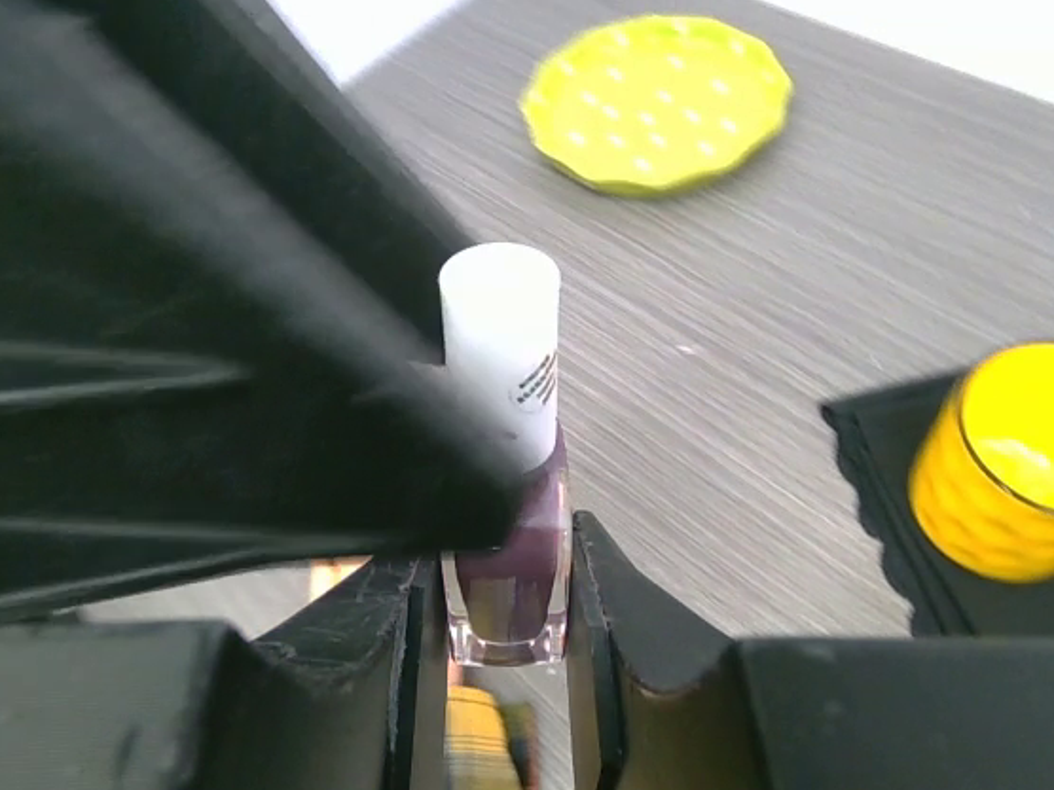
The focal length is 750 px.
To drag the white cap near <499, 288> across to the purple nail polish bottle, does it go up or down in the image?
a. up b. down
b
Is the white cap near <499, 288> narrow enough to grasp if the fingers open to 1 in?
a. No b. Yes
b
